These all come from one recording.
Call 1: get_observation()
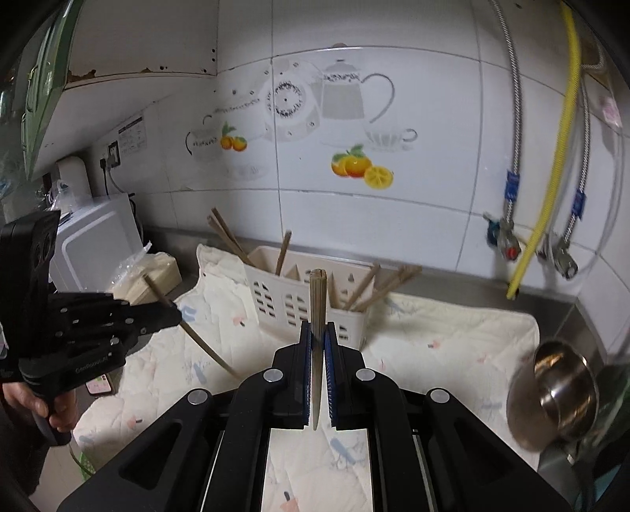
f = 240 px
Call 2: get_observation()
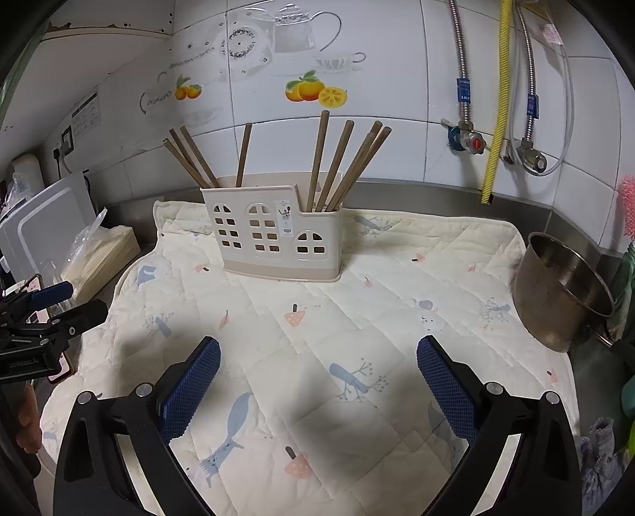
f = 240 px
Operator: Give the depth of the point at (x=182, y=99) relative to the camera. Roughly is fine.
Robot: Close to 33 cm.
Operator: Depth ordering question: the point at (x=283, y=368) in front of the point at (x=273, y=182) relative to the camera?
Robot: yep
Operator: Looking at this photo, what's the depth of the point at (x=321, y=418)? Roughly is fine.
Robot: It's about 19 cm away.
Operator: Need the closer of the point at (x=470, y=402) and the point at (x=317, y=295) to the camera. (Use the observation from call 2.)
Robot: The point at (x=470, y=402), I think.
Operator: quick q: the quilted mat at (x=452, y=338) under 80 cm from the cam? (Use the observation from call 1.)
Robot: yep
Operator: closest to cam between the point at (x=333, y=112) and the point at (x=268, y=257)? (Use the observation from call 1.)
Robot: That's the point at (x=333, y=112).
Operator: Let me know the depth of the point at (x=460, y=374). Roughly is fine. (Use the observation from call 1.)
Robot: Approximately 32 cm.
